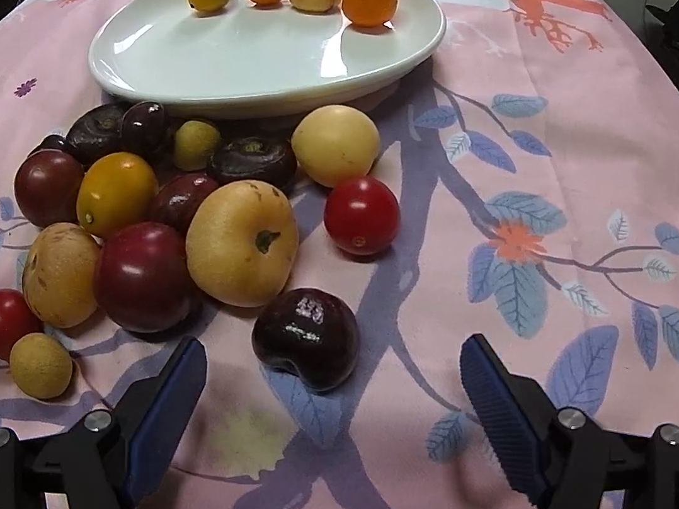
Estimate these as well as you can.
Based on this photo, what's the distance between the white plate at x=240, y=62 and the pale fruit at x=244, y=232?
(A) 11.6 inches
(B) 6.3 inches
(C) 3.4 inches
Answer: (B) 6.3 inches
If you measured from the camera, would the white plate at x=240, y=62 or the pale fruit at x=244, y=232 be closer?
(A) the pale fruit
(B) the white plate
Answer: (A) the pale fruit
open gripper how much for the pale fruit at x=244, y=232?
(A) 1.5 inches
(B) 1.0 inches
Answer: (A) 1.5 inches
